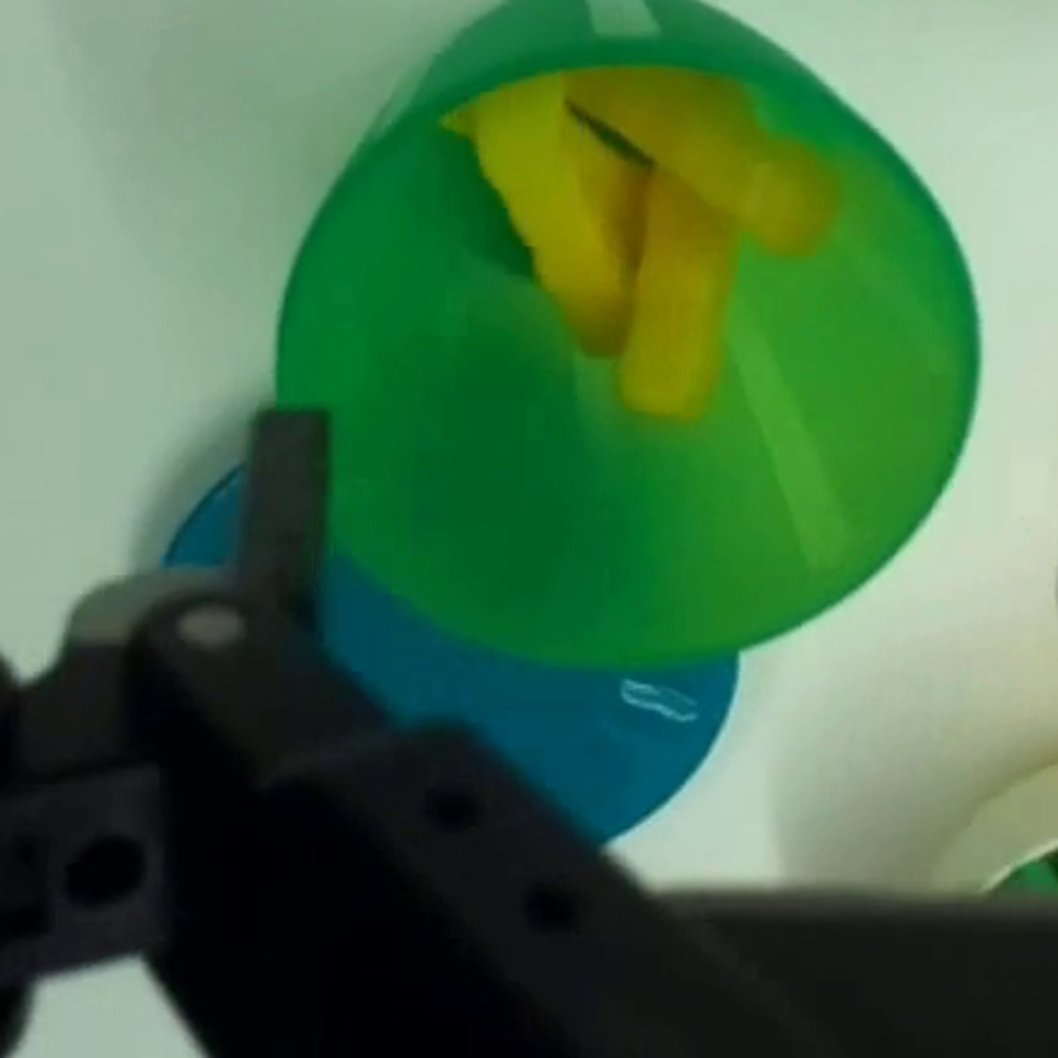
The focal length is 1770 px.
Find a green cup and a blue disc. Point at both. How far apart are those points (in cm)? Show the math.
Green cup: at (595, 535), depth ≈ 23.3 cm
Blue disc: at (605, 733), depth ≈ 31.1 cm
Offset in the image plane ≈ 4.8 cm
Depth offset = 31.1 - 23.3 = 7.8 cm
Distance = √(offset in the image plane² + depth offset²) = √(4.8² + 7.8²) = 9.2 cm
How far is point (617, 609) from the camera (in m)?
0.219
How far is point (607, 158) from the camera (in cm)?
24.7
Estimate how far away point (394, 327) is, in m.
0.241
